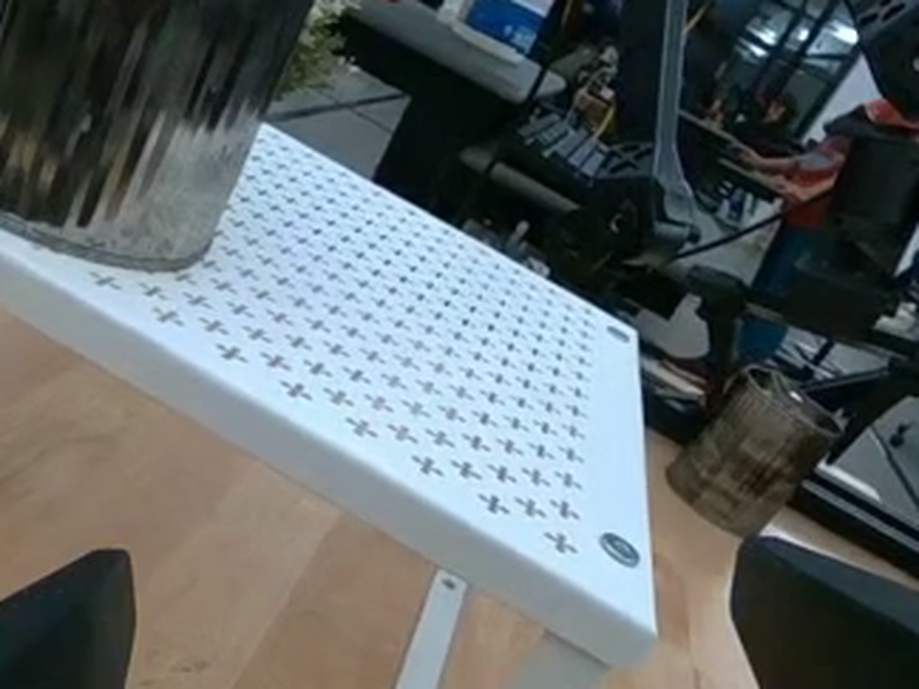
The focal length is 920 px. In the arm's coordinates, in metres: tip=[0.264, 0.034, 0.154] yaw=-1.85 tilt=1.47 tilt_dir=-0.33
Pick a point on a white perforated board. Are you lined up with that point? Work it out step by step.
White perforated board: pixel (364, 347)
Where the gripper would land if lowered vertically: below the picture
Gap right in the picture ≈ 0.006 m
Gap up in the picture ≈ 0.128 m
Picture right, in the arm's axes = (cos(yaw), sin(yaw)) = (cos(-1.85), sin(-1.85)) = (-0.276, -0.961)
Picture up, in the arm's axes = (-sin(yaw), cos(yaw)) = (0.961, -0.276)
Move = gap right · picture right + gap up · picture up = 0.006 · (-0.276, -0.961) + 0.128 · (0.961, -0.276) = (0.121, -0.041) m
Goal = tip + move = (0.264, 0.034) + (0.121, -0.041) = (0.385, -0.007) m
Distance to move = √(0.121² + (-0.041)²) = 0.128 m
Lined up (within 0.02 m)? 0.128 ≥ 0.02, so no
